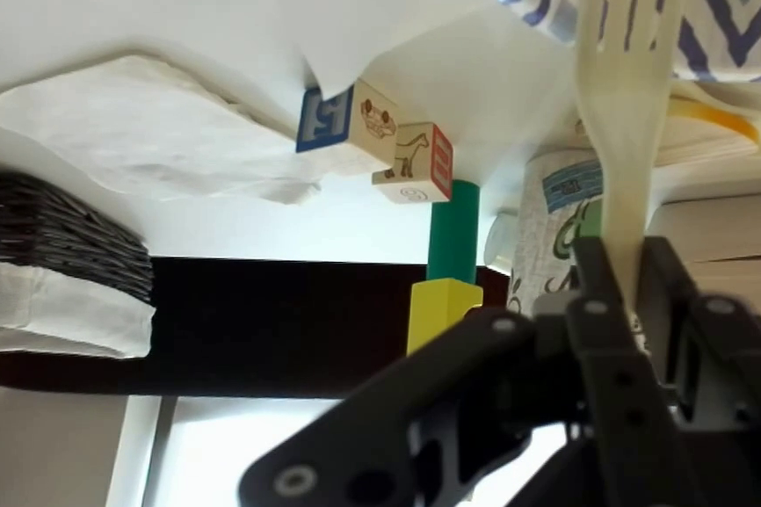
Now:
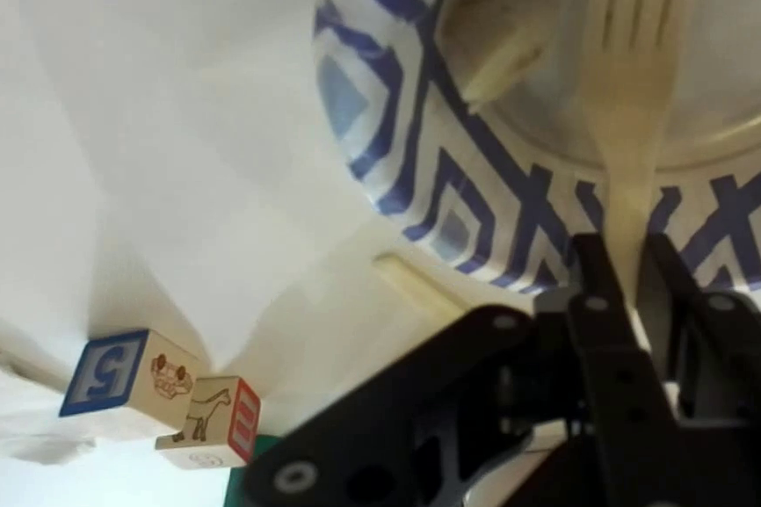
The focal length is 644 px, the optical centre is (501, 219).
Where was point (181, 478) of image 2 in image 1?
[395, 211]
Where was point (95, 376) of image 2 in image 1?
[317, 119]
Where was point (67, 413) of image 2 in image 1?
[301, 149]
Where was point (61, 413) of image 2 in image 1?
[297, 150]
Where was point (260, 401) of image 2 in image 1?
[452, 147]
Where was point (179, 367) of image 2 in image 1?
[383, 112]
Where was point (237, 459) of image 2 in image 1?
[440, 195]
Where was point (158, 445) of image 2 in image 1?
[374, 180]
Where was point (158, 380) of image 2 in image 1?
[368, 122]
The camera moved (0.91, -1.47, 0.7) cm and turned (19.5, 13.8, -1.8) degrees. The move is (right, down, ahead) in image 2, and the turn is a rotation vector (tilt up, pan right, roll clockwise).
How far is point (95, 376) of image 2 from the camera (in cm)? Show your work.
Match in image 1: (317, 119)
Lens distortion: small
Corrected for the turn = (317, 119) rotated by (-19.5, -13.8, 1.8) degrees = (131, 334)
Disparity in y = 334 - 376 = -42 px
Pixels from centre = 334 - 219 = 115 px
Depth = (focal length × move down - pixels from centre × move ahead) / disparity = (644 × (-1.47) - 115 × 0.7) / (-42) = (-946.68 - 80.5) / (-42) = -1027.18 / (-42) = 24.5 cm
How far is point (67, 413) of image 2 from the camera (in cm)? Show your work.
Match in image 1: (301, 149)
Lens distortion: small
Corrected for the turn = (301, 149) rotated by (-19.5, -13.8, 1.8) degrees = (104, 367)
Disparity in y = 367 - 413 = -46 px
Pixels from centre = 367 - 219 = 148 px
Depth = (focal length × move down - pixels from centre × move ahead) / disparity = (644 × (-1.47) - 148 × 0.7) / (-46) = (-946.68 - 103.6) / (-46) = -1050.28 / (-46) = 22.8 cm
